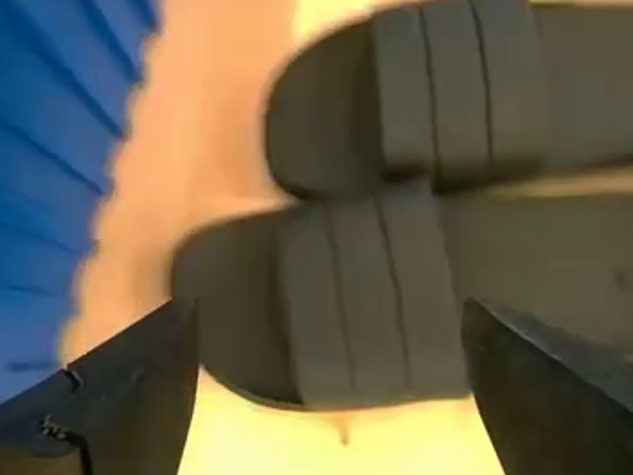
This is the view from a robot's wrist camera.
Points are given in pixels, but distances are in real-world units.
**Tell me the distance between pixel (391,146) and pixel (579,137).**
8.1 centimeters

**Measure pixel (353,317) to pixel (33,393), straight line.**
18.0 centimeters

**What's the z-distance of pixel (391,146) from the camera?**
25.8 centimeters

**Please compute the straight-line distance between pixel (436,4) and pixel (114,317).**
21.2 centimeters

